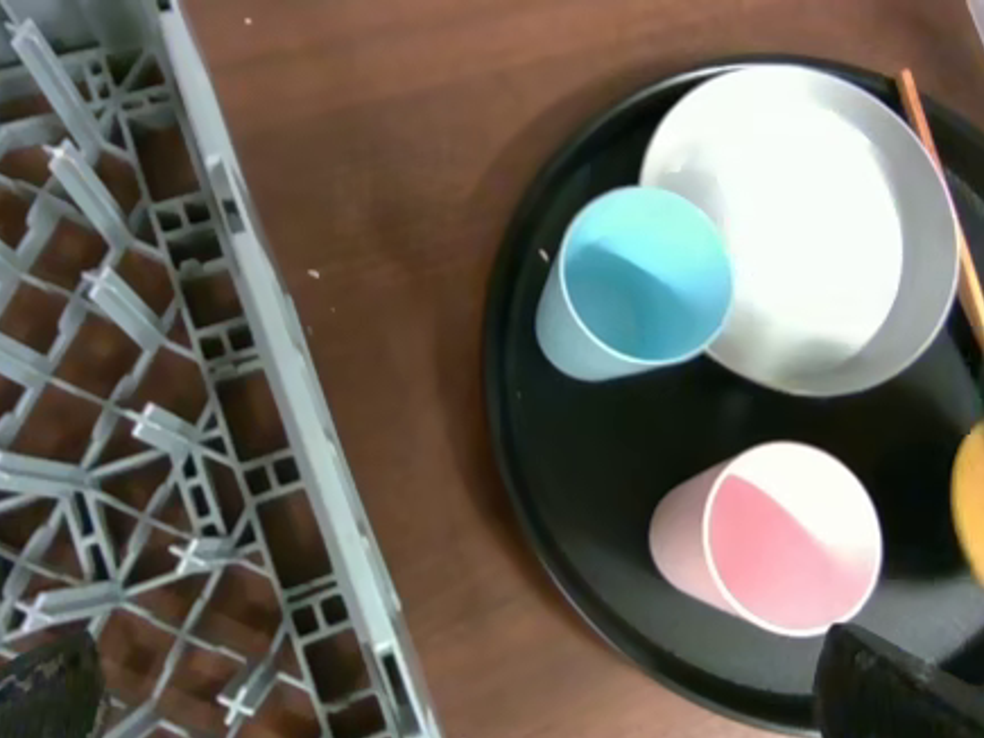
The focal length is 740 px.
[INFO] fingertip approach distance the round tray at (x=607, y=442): 26.2 centimetres
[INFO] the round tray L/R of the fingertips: right
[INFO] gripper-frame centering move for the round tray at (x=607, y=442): 7.3 centimetres right, then 11.0 centimetres down
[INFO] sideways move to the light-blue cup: 8.5 centimetres right
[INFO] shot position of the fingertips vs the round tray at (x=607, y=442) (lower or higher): lower
